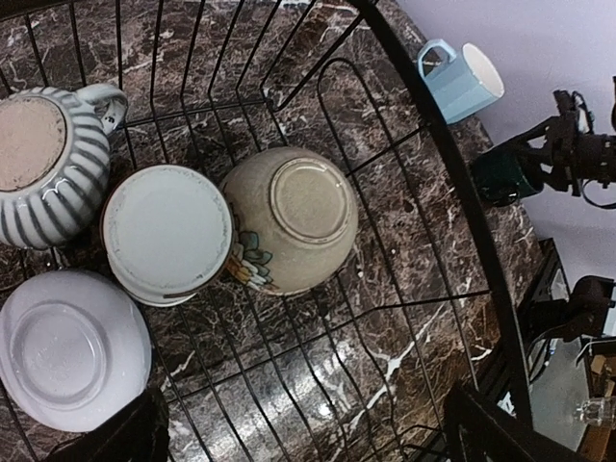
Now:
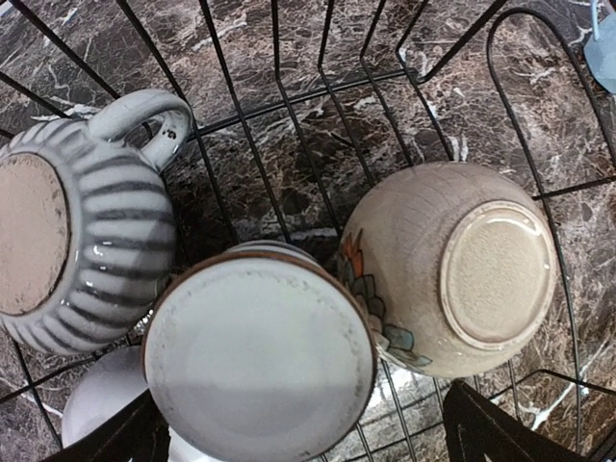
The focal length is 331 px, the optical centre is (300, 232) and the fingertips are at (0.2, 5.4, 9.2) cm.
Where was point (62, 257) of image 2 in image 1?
[57, 154]
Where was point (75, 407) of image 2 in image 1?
[18, 300]
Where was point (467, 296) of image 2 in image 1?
[289, 209]
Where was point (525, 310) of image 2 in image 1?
[331, 223]
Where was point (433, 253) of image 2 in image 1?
[266, 183]
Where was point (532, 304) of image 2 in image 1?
[336, 221]
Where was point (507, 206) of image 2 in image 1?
[313, 161]
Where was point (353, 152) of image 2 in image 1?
[225, 152]
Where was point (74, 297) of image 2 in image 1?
[58, 184]
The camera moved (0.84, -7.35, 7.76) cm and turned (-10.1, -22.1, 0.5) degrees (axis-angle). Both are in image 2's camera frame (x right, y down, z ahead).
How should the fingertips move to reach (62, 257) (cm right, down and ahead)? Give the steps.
Same point in image 1: (57, 154)
Lens distortion: too large to triangulate
Depth by eye ~ 8.6 cm
Right of the camera ~ -7.5 cm
Down from the camera ~ 0.8 cm
From the fingertips = (right, down, depth) - fingertips = (-7.5, 0.8, 8.6) - (0.2, 5.4, 9.2) = (-7.7, -4.6, -0.6) cm
Is that point where the fingertips would close? no
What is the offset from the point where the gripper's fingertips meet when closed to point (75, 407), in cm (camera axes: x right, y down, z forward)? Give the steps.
Same point in image 1: (18, 300)
Lens distortion: too large to triangulate
Depth by eye ~ 11.4 cm
Right of the camera ~ -10.5 cm
Down from the camera ~ 8.2 cm
From the fingertips = (right, down, depth) - fingertips = (-10.5, 8.2, 11.4) - (0.2, 5.4, 9.2) = (-10.7, 2.8, 2.2) cm
Is that point where the fingertips would close? no
